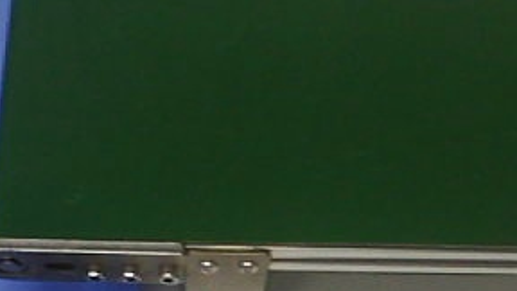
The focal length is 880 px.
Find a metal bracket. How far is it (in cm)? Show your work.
Location: (225, 286)
Endpoints: (187, 283), (266, 283)
Apparent span = 266 − 187 = 79 px
Actual span ≈ 3.2 cm
Depth = focal length × actual span ÷ apparent span = 880 × 3.2 ÷ 79 = 35.6 cm
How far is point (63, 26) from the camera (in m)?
0.38
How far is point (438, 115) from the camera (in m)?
0.36
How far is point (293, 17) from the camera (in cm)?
38.7
